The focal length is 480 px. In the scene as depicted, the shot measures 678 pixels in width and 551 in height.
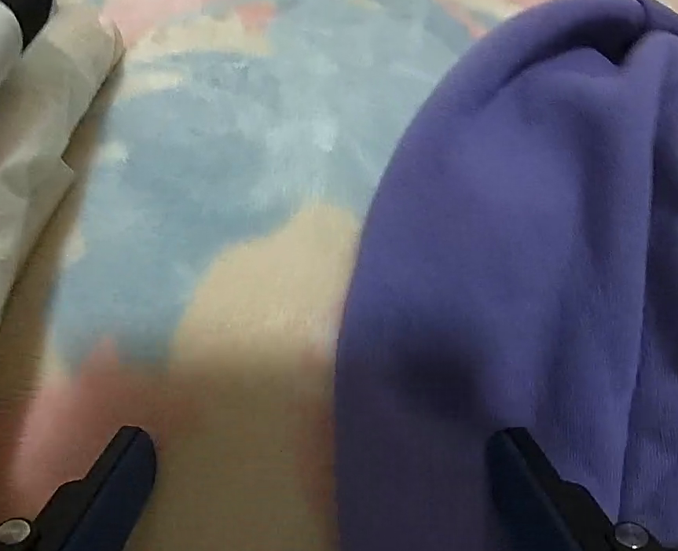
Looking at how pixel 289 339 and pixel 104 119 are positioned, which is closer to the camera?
pixel 289 339

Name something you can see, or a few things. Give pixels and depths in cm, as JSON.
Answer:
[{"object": "purple fleece garment", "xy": [556, 259], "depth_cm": 11.6}]

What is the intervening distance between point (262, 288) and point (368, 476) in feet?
0.183

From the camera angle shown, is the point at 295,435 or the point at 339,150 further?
the point at 339,150

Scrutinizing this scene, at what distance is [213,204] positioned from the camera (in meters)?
0.140

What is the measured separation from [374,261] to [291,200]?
35mm

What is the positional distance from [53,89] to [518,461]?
0.142 meters

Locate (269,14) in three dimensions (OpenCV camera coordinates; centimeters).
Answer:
(-2.9, -11.5, 18.9)

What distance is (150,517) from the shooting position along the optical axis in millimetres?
98

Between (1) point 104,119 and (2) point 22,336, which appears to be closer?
(2) point 22,336

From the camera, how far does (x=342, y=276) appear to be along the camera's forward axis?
0.132 meters

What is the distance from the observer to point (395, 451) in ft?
0.344

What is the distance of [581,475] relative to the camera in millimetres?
96

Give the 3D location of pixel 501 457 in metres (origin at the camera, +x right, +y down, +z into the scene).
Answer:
(0.036, 0.039, 0.096)

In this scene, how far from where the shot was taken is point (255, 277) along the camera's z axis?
0.425 feet

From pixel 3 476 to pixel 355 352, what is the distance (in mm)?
99

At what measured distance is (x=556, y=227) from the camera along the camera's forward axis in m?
0.117

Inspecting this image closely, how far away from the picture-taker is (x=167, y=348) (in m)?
0.118
